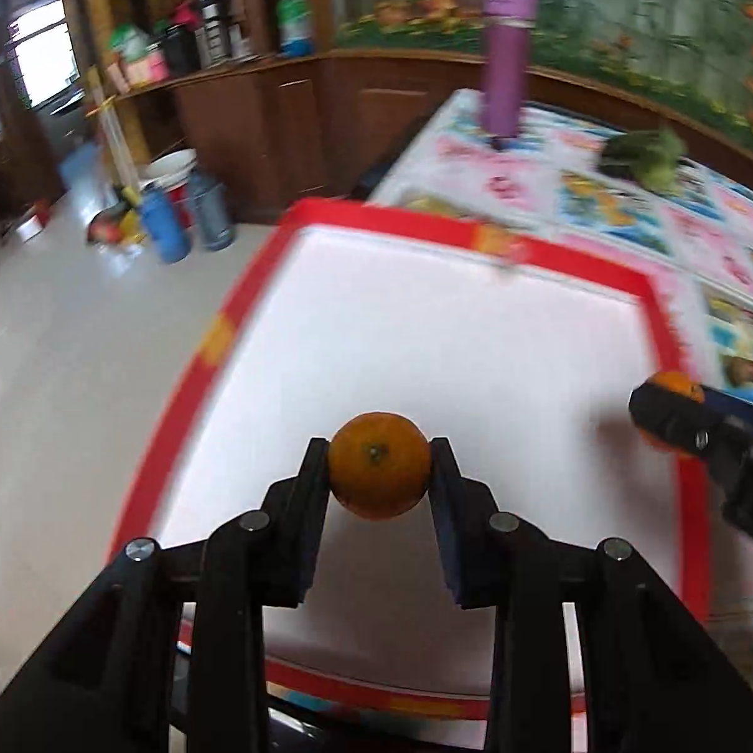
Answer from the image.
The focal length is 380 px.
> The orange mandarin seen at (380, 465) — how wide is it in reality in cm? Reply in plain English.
3.0 cm wide.
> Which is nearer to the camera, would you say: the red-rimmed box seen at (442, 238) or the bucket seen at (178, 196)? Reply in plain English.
Should be the red-rimmed box.
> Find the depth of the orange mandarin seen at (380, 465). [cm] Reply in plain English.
I'd estimate 10.3 cm.
